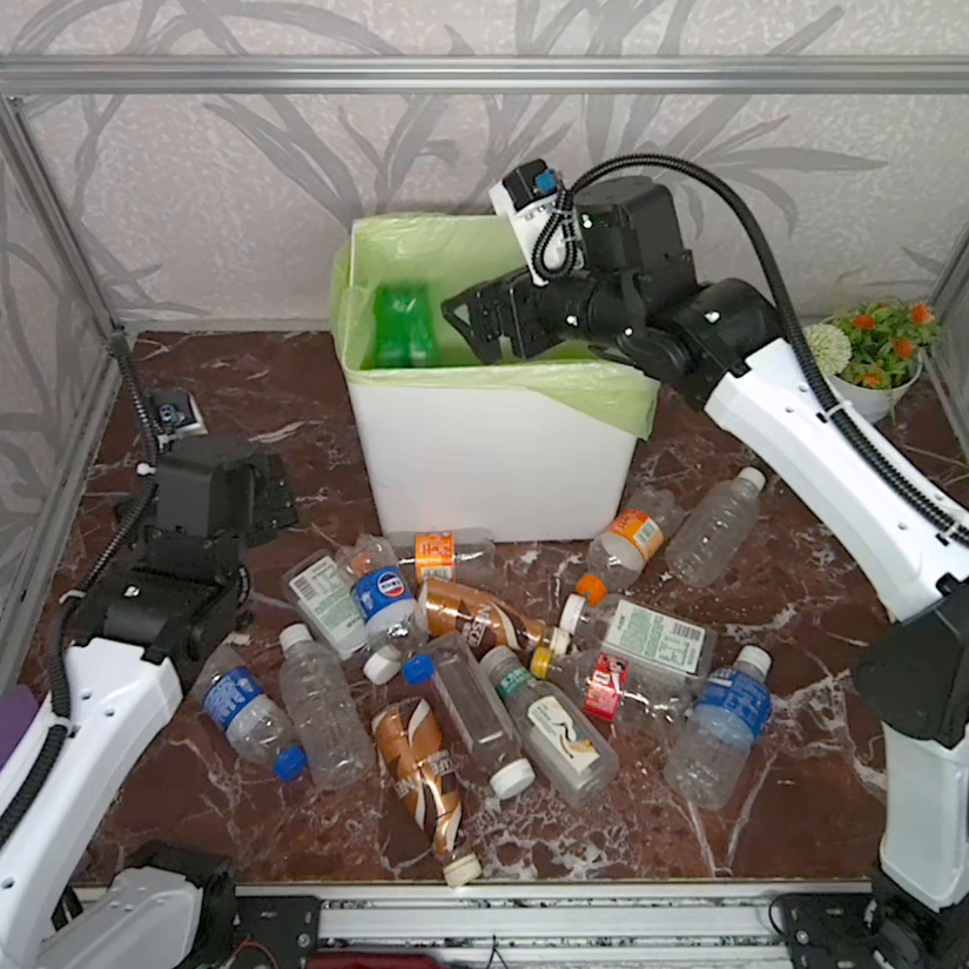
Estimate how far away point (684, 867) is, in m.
0.795
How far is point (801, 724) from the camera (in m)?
0.878
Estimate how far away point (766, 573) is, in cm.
99.1
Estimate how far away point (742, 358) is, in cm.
55.4
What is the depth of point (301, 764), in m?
0.817
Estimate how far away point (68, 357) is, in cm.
119.9
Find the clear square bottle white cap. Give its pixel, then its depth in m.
(478, 706), 0.816 m
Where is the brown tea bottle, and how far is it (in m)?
(448, 604), 0.898 m
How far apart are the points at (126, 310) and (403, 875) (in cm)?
86.0
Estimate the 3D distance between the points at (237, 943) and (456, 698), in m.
0.274
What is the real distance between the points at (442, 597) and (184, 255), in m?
0.618
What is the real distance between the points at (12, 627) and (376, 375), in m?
0.579
